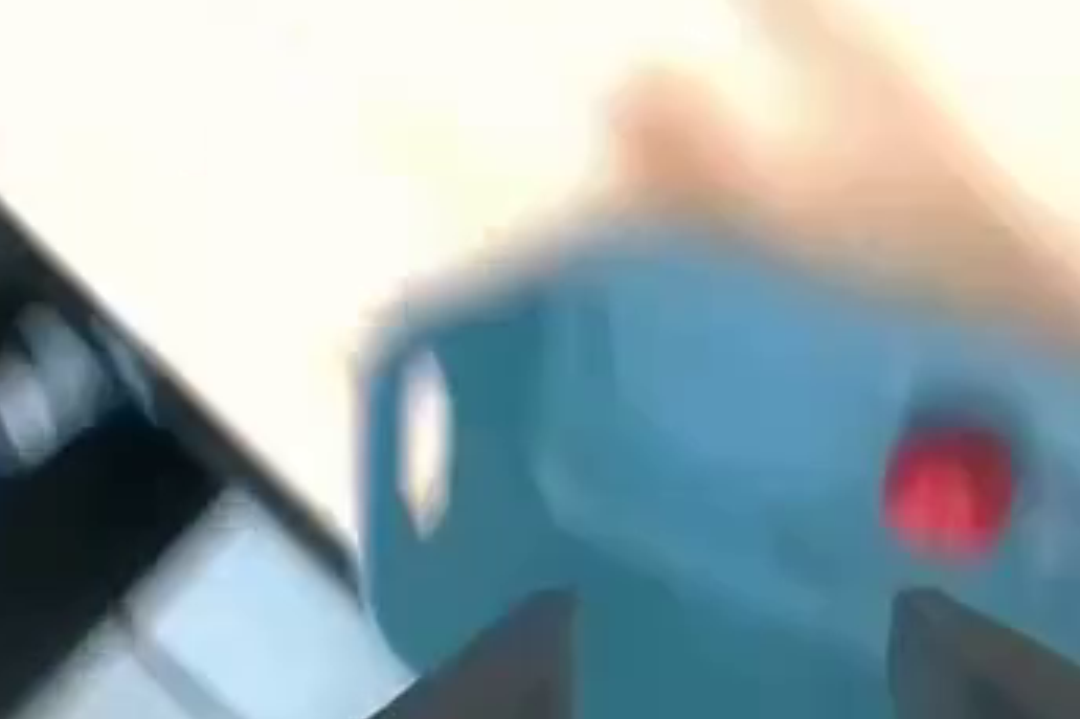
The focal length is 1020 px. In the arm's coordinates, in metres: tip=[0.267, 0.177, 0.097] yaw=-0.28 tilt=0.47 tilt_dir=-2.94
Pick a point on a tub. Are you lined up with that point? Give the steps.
Tub: at (817, 598)
Spot straight below the gripper: (936, 274)
Offset right in the image ≈ -0.014 m
Offset up in the image ≈ -0.081 m
Image right, in the arm's axes = (cos(yaw), sin(yaw)) = (cos(-0.28), sin(-0.28)) = (0.961, -0.276)
Image up, in the arm's axes = (-sin(yaw), cos(yaw)) = (0.276, 0.961)
Move = offset right * image right + offset up * image up = -0.014 * (0.961, -0.276) + (-0.081) * (0.276, 0.961) = (-0.036, -0.074) m
New position = tip + move = (0.267, 0.177) + (-0.036, -0.074) = (0.231, 0.103) m
Length of the move = sqrt((-0.036)^2 + (-0.074)^2) = 0.082 m
Lined up (within 0.02 m)? 0.082 >= 0.02, so no
